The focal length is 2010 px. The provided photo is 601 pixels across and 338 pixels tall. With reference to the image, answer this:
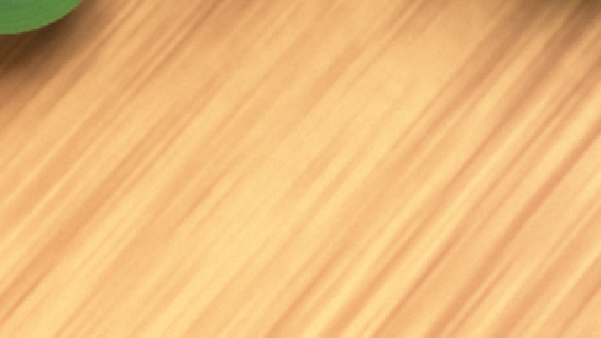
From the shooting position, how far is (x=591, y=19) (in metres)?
0.436

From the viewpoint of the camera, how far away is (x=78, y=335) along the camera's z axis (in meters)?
0.419

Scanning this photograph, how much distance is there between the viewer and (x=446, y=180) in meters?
0.426

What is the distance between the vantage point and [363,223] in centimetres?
42.4

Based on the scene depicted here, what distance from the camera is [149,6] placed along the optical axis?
1.455 feet

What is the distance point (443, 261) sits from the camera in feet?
1.377
